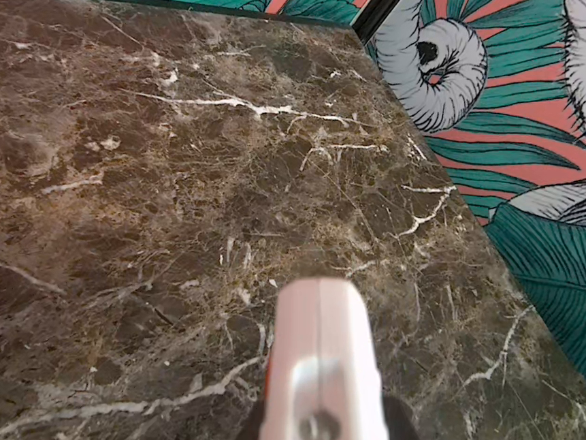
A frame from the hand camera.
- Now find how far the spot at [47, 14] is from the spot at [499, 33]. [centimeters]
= 57.4
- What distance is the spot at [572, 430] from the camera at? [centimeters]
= 51.8
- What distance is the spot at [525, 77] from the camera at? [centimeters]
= 61.4
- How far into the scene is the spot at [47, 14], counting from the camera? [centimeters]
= 42.2
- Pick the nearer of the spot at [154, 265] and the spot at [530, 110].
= spot at [154, 265]
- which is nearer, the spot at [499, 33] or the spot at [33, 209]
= spot at [33, 209]
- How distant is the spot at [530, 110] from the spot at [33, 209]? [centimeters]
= 60.7
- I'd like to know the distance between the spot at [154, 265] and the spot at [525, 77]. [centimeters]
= 54.9
